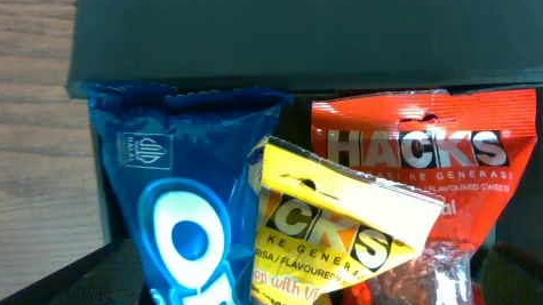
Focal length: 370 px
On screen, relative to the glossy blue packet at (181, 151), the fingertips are lower.
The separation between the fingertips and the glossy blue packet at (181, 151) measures 2 in.
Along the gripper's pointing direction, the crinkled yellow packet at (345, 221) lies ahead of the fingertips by 2 in.
